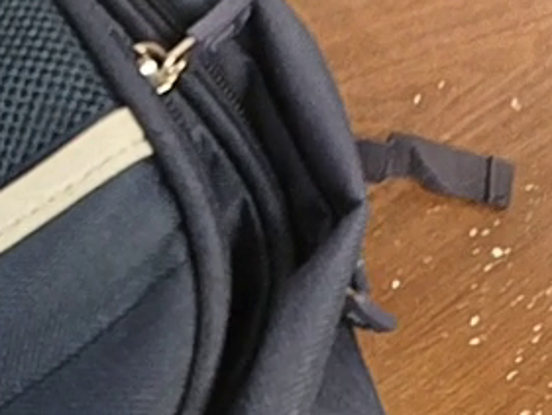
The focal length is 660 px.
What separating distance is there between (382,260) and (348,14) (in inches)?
5.92

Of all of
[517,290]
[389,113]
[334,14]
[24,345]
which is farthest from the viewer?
[334,14]

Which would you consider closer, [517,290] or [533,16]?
[517,290]

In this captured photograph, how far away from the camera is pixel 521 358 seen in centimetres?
28.8

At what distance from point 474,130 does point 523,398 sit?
14.2 cm

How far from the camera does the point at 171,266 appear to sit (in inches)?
4.14

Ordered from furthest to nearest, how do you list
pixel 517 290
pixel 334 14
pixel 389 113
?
1. pixel 334 14
2. pixel 389 113
3. pixel 517 290

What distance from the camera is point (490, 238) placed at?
0.315m

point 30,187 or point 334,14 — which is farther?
point 334,14

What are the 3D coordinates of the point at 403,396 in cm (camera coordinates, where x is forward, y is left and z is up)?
(26.5, -5.5, -7.7)

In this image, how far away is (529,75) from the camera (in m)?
0.382

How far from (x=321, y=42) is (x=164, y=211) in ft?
0.861

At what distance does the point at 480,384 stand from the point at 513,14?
0.252m

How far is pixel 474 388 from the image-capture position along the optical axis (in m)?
0.275

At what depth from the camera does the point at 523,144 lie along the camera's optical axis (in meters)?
0.352

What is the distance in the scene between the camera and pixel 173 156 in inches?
4.19

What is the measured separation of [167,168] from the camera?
0.106 metres

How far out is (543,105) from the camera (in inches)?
14.68

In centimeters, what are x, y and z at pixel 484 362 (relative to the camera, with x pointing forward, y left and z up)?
(28.2, -9.5, -6.7)

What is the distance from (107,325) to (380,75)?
0.908 ft

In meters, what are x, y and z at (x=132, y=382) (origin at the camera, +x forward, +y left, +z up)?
(0.094, 0.021, -0.026)
